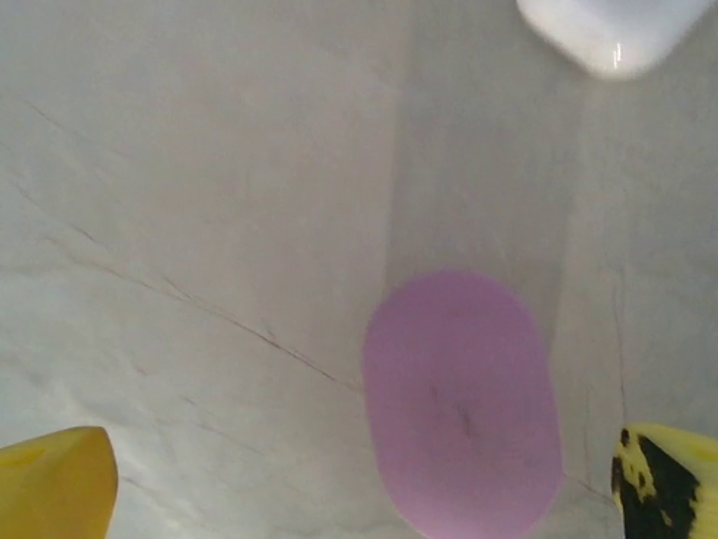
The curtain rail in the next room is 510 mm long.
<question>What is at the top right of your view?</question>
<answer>It's a glossy white object with a rounded corner, only partly in view.</answer>
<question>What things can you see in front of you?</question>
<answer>A purple oval object, a glossy white object, two yellow gripper fingertips and a veined grey surface</answer>
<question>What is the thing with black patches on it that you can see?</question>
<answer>A yellow gripper fingertip</answer>
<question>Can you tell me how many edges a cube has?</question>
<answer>A cube has twelve edges.</answer>
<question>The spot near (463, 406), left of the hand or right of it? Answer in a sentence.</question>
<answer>That's right.</answer>
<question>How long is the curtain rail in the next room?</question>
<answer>The curtain rail in the next room is 510 mm long.</answer>
